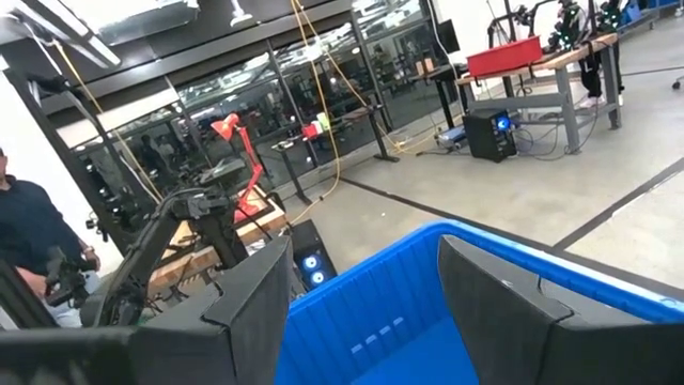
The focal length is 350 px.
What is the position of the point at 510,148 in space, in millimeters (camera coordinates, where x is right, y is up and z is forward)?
(1765, 437, 3592)

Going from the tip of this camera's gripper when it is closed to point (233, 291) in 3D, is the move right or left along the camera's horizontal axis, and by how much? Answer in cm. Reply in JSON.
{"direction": "left", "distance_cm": 3.2}

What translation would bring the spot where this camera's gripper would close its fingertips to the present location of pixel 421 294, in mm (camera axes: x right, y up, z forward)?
(152, -189, 583)

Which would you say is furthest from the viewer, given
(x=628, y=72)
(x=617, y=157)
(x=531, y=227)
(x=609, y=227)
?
(x=628, y=72)

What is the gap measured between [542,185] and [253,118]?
3.852 m

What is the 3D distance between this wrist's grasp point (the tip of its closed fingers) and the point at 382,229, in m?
3.149

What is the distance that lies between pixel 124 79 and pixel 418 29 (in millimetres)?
4361

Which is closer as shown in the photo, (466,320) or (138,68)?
(466,320)

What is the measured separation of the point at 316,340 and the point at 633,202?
2.509 metres

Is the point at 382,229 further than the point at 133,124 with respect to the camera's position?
No

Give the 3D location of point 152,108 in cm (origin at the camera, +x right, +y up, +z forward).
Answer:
(-265.2, 115.4, 488.2)

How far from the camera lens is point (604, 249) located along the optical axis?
1.945 metres

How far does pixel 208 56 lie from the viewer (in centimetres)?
491.0

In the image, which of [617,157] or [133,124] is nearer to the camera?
[617,157]

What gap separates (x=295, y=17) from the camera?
16.616 ft

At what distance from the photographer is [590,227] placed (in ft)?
7.075

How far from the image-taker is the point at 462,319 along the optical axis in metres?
0.092

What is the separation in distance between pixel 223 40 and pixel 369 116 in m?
2.338

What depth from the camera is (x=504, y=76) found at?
3.321 metres

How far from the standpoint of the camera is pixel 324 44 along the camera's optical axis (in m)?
5.177

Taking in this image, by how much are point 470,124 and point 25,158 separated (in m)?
3.778

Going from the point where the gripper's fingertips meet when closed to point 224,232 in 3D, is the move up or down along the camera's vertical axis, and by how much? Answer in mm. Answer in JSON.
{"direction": "down", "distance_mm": 64}

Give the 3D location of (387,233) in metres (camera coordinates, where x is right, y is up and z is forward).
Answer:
(0.421, -0.386, 3.106)

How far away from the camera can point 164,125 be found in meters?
4.886

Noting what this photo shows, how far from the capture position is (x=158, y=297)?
1.686 metres

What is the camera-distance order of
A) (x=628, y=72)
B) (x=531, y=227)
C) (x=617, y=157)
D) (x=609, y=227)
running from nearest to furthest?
1. (x=609, y=227)
2. (x=531, y=227)
3. (x=617, y=157)
4. (x=628, y=72)

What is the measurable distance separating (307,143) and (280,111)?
62.3 cm
